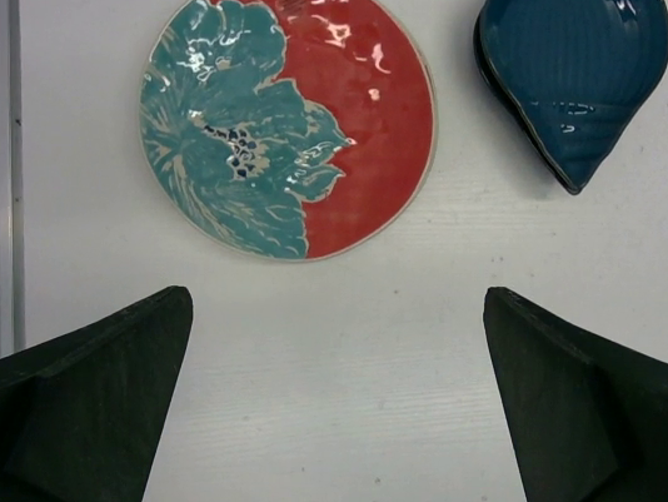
- Depth reading at pixel (379, 229)?
(A) 17.5 cm
(B) 36.9 cm
- (B)
- Depth reading at pixel (139, 36)?
(A) 38.0 cm
(B) 58.6 cm
(C) 90.4 cm
- (A)
- Depth reading at pixel (439, 225)?
(A) 40.0 cm
(B) 12.5 cm
(C) 18.4 cm
(D) 27.2 cm
- (A)
